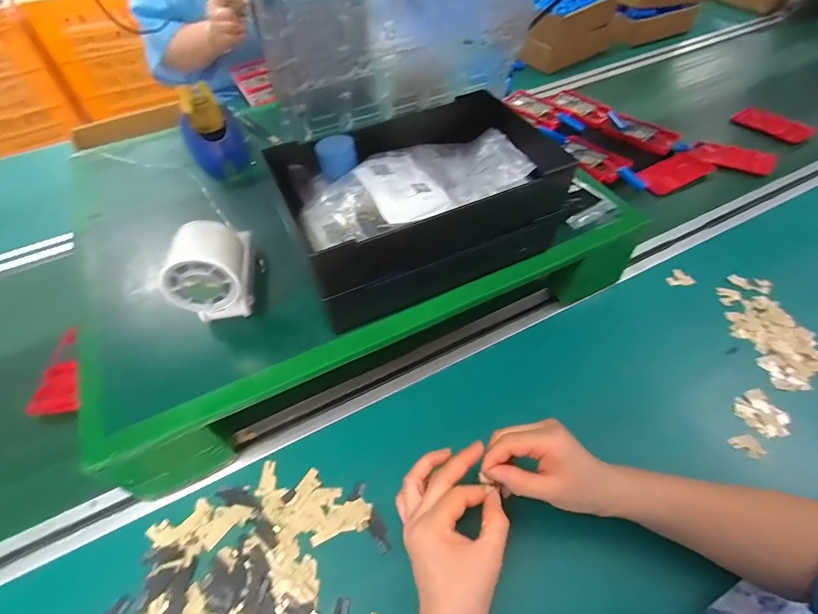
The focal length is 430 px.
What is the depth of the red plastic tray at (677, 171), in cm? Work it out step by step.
Edge pixels: (648, 191), (706, 162)
Real size ~ 10.6 cm
Size in the image = sqrt((706 - 648)**2 + (191 - 162)**2) = 65 px
Distance = focal length * real size / size in the image = 430 * 10.6 / 65 = 70.1 cm
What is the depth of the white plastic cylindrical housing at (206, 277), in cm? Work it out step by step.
Edge pixels: (206, 219), (206, 321)
Real size ~ 9.3 cm
Size in the image = 321 - 219 = 102 px
Distance = focal length * real size / size in the image = 430 * 9.3 / 102 = 39.2 cm
